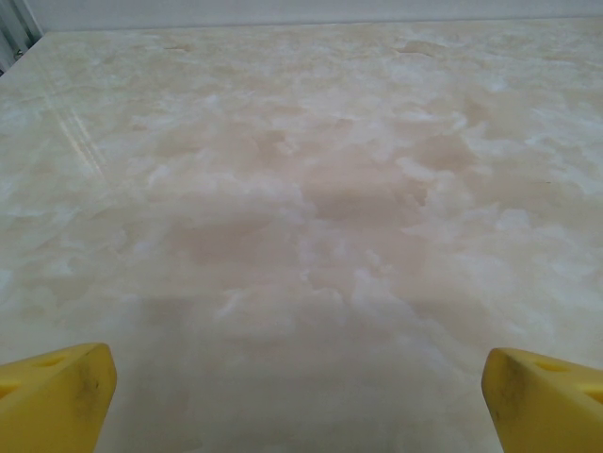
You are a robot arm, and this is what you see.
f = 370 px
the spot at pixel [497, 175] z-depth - 217 millimetres.
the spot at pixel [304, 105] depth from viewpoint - 270 millimetres.
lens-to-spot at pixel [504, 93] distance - 273 millimetres.
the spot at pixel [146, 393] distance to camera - 145 millimetres.
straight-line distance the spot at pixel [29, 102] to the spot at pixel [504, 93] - 364 millimetres.
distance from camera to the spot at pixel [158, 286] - 176 millimetres.
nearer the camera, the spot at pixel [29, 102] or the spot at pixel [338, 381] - The spot at pixel [338, 381].
